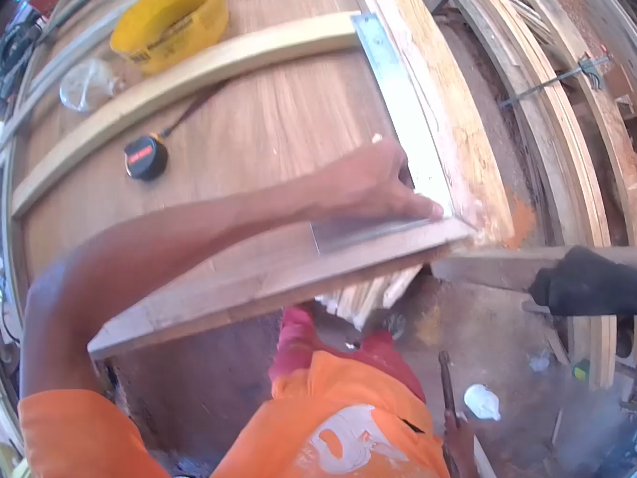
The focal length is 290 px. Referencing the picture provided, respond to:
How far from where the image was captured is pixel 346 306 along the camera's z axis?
3.777 ft

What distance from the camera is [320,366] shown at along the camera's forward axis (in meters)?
0.46

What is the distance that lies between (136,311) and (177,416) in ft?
5.48

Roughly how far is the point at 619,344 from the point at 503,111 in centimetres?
191.8

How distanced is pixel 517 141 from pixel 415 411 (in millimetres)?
1690

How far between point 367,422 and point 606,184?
201.9cm

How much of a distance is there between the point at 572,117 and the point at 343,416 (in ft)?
5.09

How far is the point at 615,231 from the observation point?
1135 millimetres

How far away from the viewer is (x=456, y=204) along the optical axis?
295 millimetres

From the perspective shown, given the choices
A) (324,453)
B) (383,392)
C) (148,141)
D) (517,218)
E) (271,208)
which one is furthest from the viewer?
(517,218)

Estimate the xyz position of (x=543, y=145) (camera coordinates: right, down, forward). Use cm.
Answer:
(99.7, -47.5, 99.2)

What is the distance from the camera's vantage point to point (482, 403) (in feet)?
3.98

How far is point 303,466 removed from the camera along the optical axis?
0.693 ft

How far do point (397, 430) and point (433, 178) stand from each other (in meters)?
0.34

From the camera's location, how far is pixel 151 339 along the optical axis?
1.111 ft

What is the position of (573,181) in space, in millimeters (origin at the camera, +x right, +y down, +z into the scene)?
(1174, -324, 963)

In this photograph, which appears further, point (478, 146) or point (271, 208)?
point (478, 146)

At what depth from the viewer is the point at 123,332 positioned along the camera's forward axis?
0.29 m

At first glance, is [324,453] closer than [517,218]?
Yes

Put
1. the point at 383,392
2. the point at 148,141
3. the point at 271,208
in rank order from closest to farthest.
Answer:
the point at 271,208 → the point at 148,141 → the point at 383,392

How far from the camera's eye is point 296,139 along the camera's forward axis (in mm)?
346

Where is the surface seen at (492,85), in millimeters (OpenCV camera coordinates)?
(1085, -1069, 1472)
